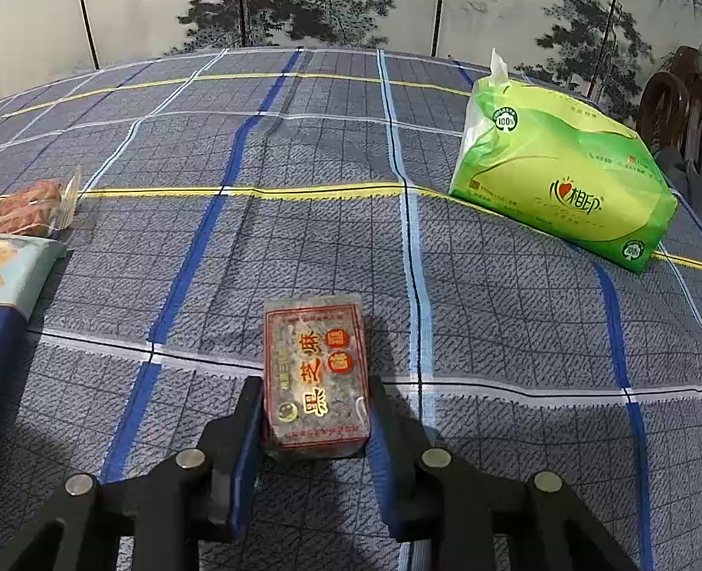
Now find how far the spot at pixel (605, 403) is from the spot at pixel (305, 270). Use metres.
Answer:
I get 0.146m.
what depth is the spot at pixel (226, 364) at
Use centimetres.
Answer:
Looks like 13.1cm.
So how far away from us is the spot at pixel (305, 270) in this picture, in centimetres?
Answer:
Estimated at 16.3cm.
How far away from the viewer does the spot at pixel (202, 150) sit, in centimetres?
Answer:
22.9cm.
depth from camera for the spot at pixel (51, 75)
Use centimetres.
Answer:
75.4cm or so.
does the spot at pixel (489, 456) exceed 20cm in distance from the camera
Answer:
no
